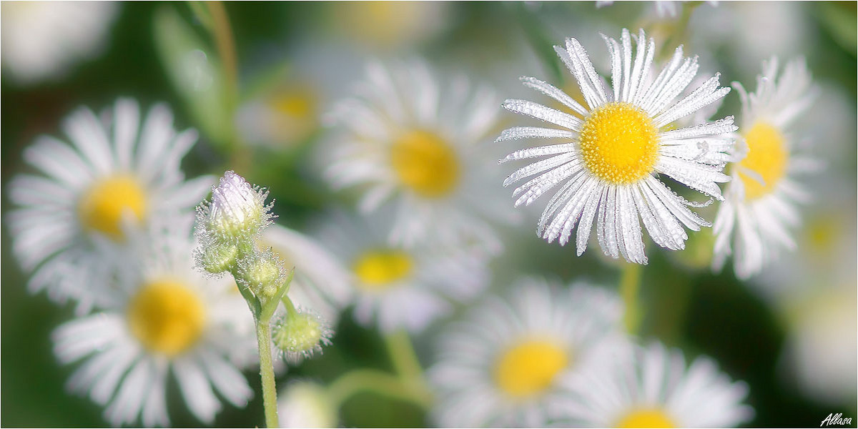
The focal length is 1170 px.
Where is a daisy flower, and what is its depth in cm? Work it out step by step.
Position in the image: (621, 149)
Edge pixels: (540, 235), (696, 63)
Apparent size = √((696 - 540)² + (235 - 63)²) = 232 px
Physical size ≈ 1.8 cm
Depth = focal length · physical size / apparent size = 1170 · 1.8 / 232 = 9.1 cm
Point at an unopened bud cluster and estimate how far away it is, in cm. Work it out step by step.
Position in the image: (253, 263)
Edge pixels: (211, 189), (308, 356)
Apparent size = √((308 - 211)² + (356 - 189)²) = 193 px
Physical size ≈ 1.4 cm
Depth = focal length · physical size / apparent size = 1170 · 1.4 / 193 = 8.5 cm
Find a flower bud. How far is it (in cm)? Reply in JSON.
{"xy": [234, 211], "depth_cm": 8.7}
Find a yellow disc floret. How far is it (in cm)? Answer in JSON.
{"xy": [619, 143], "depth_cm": 9.2}
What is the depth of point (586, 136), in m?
0.09
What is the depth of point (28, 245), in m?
0.13
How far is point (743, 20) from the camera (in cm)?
13.0
